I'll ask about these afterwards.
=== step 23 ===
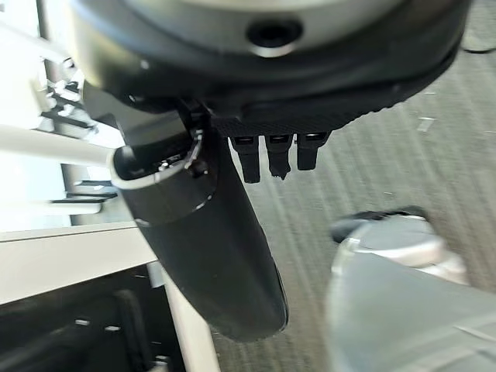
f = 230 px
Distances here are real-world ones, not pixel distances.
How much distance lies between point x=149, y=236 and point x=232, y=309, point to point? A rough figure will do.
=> 5 cm
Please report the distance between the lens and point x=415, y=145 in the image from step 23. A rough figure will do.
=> 54 cm
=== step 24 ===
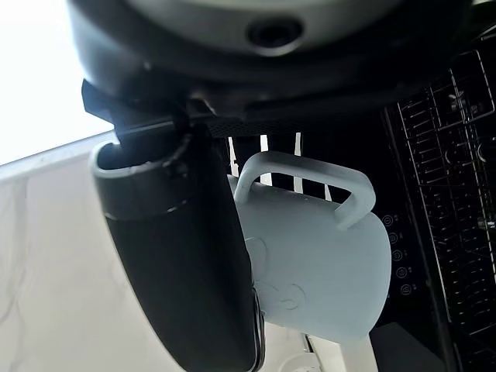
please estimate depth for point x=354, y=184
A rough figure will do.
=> 10 cm
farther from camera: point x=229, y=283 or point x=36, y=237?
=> point x=36, y=237
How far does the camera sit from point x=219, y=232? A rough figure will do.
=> 7 cm
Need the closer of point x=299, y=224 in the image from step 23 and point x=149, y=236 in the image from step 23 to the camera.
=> point x=149, y=236 in the image from step 23
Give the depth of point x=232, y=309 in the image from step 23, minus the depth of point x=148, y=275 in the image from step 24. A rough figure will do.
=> 4 cm
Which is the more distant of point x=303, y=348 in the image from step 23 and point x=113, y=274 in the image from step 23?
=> point x=303, y=348 in the image from step 23
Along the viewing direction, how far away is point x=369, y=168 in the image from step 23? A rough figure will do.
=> 57 cm
